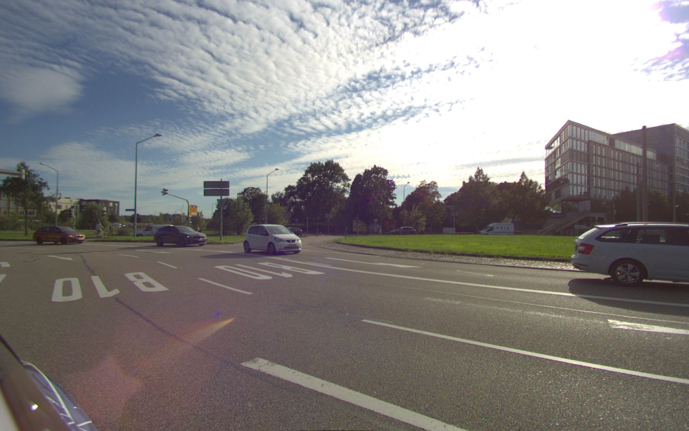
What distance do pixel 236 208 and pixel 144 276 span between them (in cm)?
5164

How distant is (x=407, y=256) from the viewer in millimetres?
15509

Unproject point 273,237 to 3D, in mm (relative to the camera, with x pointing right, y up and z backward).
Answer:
(-3279, -1118, -17765)

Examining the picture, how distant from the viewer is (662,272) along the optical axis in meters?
7.99

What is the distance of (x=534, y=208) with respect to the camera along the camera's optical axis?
221 ft

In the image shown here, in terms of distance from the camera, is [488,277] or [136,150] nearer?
[488,277]

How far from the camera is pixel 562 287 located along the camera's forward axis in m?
8.24

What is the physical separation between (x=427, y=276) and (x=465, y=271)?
173 cm

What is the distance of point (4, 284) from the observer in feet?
30.4

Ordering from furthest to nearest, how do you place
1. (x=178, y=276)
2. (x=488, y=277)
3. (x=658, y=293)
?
(x=178, y=276), (x=488, y=277), (x=658, y=293)

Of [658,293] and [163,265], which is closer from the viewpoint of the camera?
[658,293]

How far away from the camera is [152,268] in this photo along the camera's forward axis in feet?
41.8

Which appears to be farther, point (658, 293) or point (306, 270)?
point (306, 270)

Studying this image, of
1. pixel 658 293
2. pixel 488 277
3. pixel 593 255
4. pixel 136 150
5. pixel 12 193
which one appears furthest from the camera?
pixel 12 193

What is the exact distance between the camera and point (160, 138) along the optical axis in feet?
118

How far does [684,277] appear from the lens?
7.77 m

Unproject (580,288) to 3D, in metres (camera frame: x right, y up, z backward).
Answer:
(5.32, -1.60, -7.89)

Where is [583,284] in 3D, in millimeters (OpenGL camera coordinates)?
(5900, -1652, -8644)

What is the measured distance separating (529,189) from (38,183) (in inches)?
3229

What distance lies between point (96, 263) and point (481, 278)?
1504 centimetres

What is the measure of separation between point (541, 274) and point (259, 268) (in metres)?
8.77

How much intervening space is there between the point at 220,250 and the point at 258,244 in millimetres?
5830

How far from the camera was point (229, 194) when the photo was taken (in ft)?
96.1
